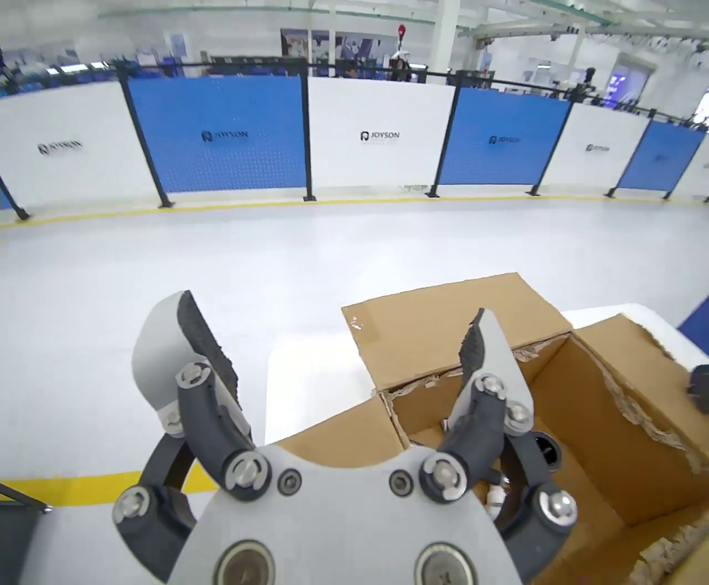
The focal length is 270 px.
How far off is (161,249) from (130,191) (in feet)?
3.46

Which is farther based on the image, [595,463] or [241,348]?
[241,348]

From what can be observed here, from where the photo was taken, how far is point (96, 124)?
205.9 centimetres

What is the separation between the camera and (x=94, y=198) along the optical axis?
2436 mm

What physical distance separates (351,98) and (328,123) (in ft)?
0.97

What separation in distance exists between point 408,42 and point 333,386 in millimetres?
6226

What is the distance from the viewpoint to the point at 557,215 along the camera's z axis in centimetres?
303.1

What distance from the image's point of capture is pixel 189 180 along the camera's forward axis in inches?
99.75

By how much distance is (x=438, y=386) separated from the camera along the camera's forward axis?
30.7 centimetres

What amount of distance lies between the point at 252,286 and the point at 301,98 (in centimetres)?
181.3

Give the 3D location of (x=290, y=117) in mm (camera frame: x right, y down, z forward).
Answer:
(-496, -1666, 2374)

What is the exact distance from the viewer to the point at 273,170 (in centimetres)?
265.0

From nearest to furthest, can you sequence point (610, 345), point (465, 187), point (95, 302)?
1. point (610, 345)
2. point (95, 302)
3. point (465, 187)

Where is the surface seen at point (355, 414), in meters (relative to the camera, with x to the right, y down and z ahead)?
(0.011, 0.112, 0.259)

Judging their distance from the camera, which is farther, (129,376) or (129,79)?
(129,79)

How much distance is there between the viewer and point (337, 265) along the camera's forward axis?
1.94 metres

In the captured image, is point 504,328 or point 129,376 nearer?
point 504,328

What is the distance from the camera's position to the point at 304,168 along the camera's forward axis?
8.855ft

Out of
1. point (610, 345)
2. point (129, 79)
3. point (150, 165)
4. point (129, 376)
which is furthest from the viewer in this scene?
point (150, 165)

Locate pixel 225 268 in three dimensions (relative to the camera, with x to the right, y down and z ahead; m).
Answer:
(-0.840, -0.215, 1.852)

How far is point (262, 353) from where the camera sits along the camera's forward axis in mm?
1323

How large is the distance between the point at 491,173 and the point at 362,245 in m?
2.18

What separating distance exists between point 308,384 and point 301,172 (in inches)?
107.31
